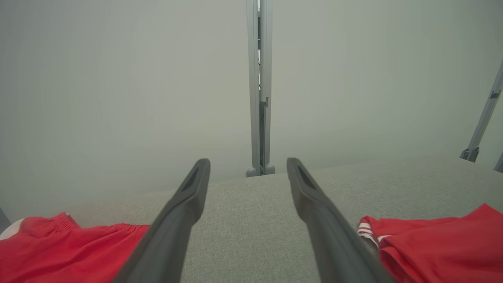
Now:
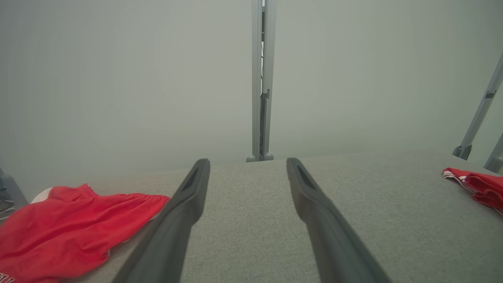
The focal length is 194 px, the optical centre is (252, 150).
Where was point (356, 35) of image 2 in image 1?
[356, 39]
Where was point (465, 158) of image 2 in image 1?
[473, 160]
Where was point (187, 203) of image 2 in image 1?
on the gripper
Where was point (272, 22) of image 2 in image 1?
[269, 27]
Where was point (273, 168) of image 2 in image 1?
[277, 183]
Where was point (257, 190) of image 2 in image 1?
[261, 213]
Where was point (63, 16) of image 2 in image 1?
[46, 27]
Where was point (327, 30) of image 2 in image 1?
[326, 34]
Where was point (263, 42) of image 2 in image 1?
[260, 50]
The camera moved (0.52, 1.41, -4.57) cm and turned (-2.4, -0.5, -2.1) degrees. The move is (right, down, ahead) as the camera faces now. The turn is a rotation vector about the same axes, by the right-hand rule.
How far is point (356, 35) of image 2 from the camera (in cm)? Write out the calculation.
In image 1: (356, 39)
Lens distortion: small
Corrected for the turn = (356, 39) rotated by (2.4, 0.5, 2.1) degrees = (365, 31)
Parallax in x = 365 − 356 = 9 px, too small to triangulate
Depth ≈ 65.1 cm
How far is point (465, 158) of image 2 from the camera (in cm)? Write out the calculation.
In image 1: (473, 160)
Lens distortion: too large to triangulate
Depth ≈ 92.5 cm
